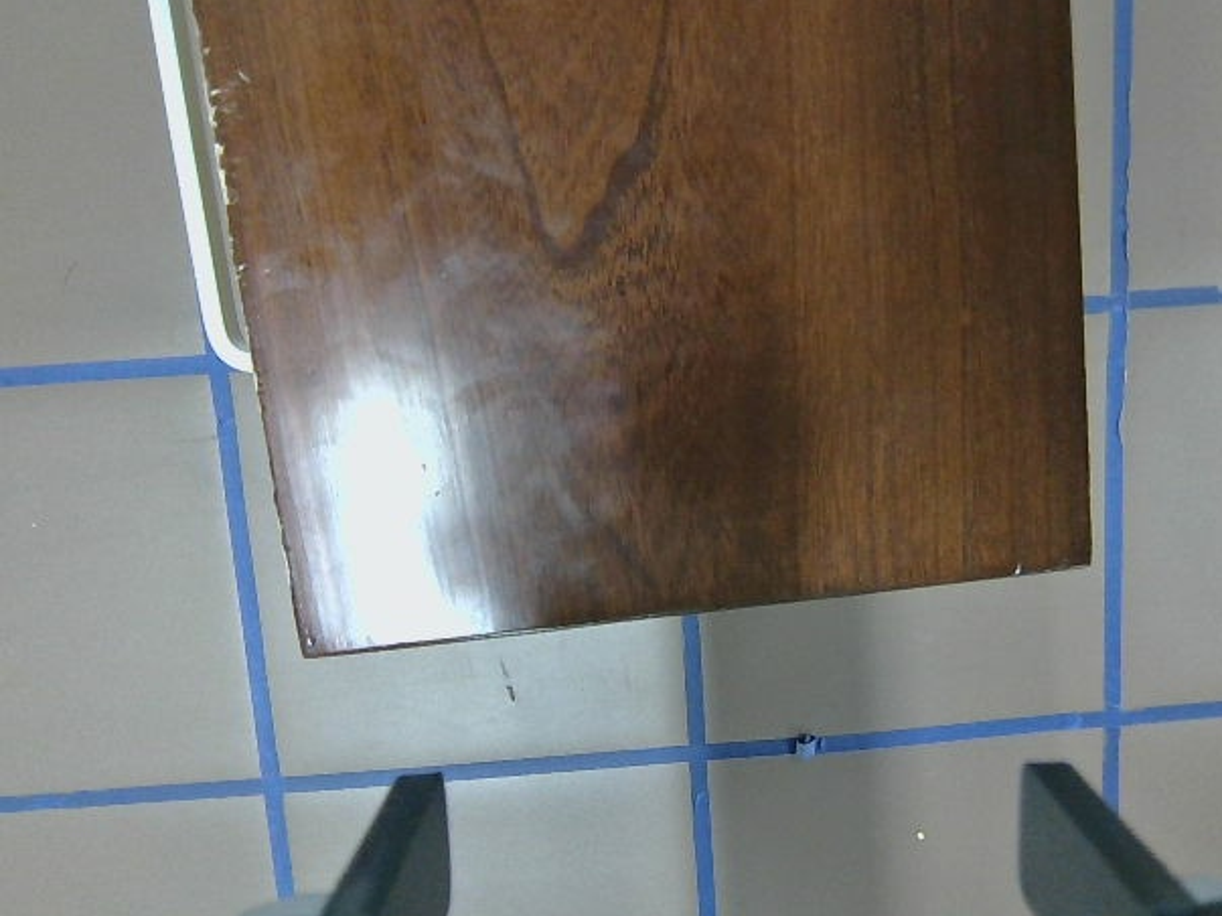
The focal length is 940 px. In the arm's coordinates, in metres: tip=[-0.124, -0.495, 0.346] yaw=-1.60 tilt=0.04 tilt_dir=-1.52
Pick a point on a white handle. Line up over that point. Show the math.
White handle: at (205, 223)
Spot straight below the gripper: (679, 584)
Error right in the image: about -0.163 m
Error up in the image: about 0.122 m
Image right, in the arm's axes = (cos(yaw), sin(yaw)) = (cos(-1.60), sin(-1.60)) = (-0.029, -1.000)
Image up, in the arm's axes = (-sin(yaw), cos(yaw)) = (1.000, -0.029)
Move = error right * image right + error up * image up = -0.163 * (-0.029, -1.000) + 0.122 * (1.000, -0.029) = (0.127, 0.159) m
Target = tip + move = (-0.124, -0.495) + (0.127, 0.159) = (0.003, -0.336) m
Distance to move = sqrt(0.127^2 + 0.159^2) = 0.203 m
Lined up before the move (within 0.02 m)? 0.203 >= 0.02, so no
